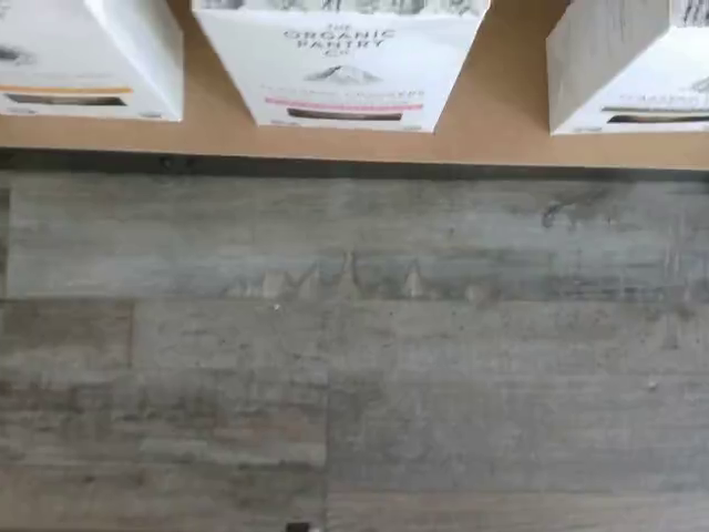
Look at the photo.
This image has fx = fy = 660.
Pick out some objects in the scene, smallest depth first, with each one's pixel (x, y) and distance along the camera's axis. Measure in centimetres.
1. white cracker box: [367, 64]; 32.5 cm
2. white cracker box: [615, 65]; 33.2 cm
3. white cracker box: [110, 59]; 34.3 cm

